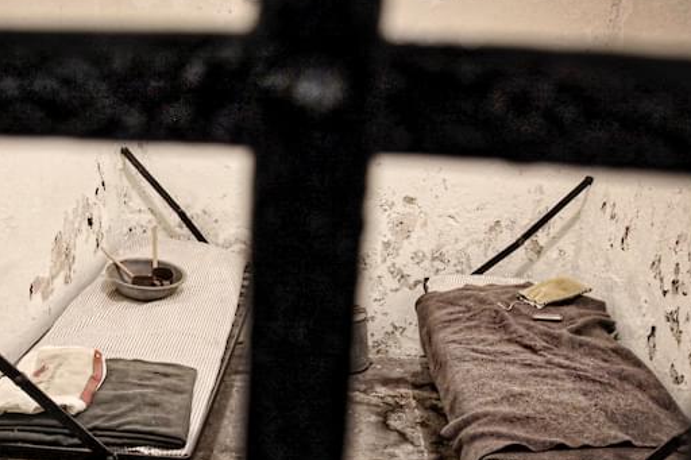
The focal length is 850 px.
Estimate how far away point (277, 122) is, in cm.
88.7
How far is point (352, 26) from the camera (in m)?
0.87
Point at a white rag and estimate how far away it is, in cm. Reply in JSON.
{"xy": [50, 378], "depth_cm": 290.9}
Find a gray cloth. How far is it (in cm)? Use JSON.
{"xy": [539, 382], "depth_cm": 309.4}
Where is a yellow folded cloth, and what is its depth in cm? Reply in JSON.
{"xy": [554, 290], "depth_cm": 379.9}
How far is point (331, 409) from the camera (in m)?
0.94
